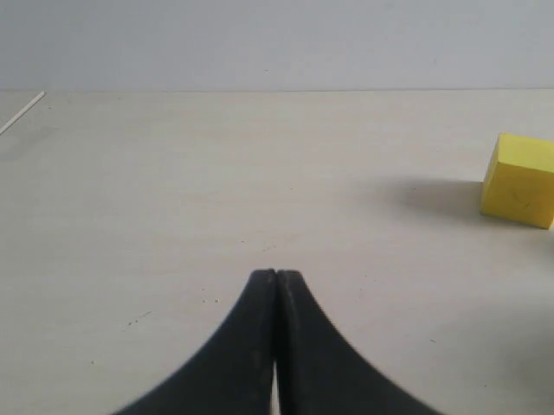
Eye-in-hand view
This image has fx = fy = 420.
Tell which is farther away: the yellow cube near [519, 180] or pixel [404, 398]. Answer: yellow cube near [519, 180]
depth from camera for pixel [409, 113]
[millimetres] Answer: 598
Work out which of pixel [343, 170] and pixel [54, 270] is closer to the camera. Answer: pixel [54, 270]
How far back from the lens is pixel [214, 15]? [millimetres] Answer: 599
how far is it pixel [54, 270] to pixel [246, 169]
[millimetres] Answer: 218
